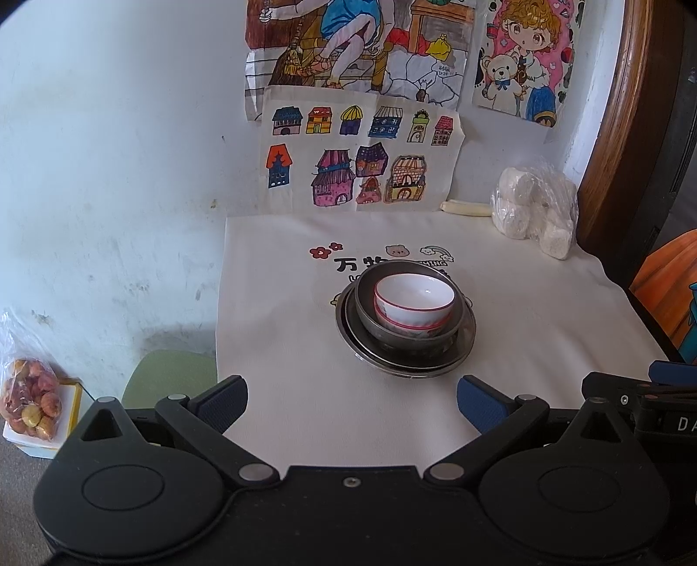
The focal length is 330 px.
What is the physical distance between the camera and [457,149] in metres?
0.567

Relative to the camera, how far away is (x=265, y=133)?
0.465m

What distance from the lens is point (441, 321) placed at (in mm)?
329

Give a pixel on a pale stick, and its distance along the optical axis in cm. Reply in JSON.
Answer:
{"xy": [466, 207], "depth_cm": 63.7}

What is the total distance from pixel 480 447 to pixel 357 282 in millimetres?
306

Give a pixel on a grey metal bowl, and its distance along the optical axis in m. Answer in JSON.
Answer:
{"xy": [365, 310], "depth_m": 0.341}

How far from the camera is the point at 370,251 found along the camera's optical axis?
1.699 feet

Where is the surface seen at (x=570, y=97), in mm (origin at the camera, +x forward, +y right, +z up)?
(510, 499, 465)

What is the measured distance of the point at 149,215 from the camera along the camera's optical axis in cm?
49.9

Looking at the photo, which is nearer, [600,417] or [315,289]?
[600,417]

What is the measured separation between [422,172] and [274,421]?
1.691 ft

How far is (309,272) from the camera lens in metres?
0.465

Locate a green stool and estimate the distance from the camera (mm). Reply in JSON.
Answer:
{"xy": [170, 375], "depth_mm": 592}

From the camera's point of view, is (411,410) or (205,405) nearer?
(205,405)

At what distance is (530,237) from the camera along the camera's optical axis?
61.2cm

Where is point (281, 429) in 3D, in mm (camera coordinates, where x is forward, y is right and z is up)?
(293, -69, -125)

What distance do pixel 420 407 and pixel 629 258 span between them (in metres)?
0.809

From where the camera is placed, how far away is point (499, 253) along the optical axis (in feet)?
1.846

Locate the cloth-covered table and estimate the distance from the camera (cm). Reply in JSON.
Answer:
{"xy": [282, 348], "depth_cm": 36.2}

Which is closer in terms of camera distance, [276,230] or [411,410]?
[411,410]

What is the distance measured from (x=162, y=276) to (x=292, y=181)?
0.336m
